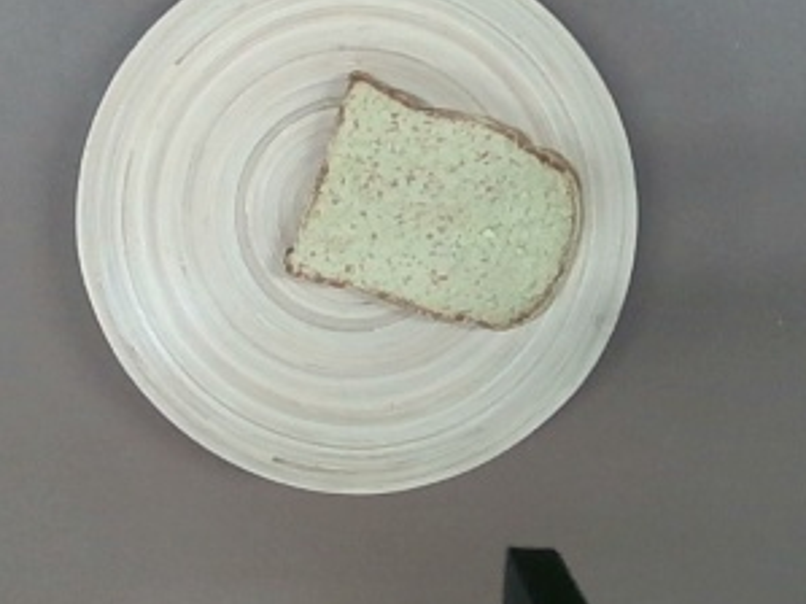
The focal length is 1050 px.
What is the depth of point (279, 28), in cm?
57.0
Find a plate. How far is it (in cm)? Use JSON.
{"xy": [322, 389], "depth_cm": 59.7}
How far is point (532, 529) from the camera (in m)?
0.63
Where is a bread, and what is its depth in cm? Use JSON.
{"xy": [443, 214], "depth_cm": 56.7}
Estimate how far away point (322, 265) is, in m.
0.58
